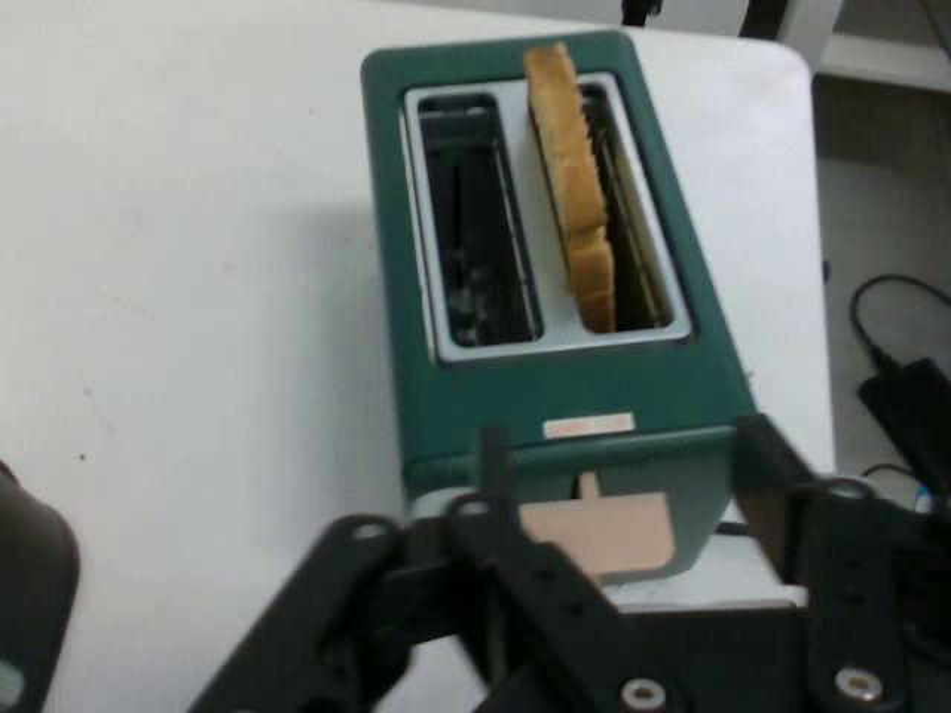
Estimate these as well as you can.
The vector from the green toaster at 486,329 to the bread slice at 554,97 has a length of 13 cm.
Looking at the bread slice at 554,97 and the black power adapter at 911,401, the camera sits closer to the bread slice.
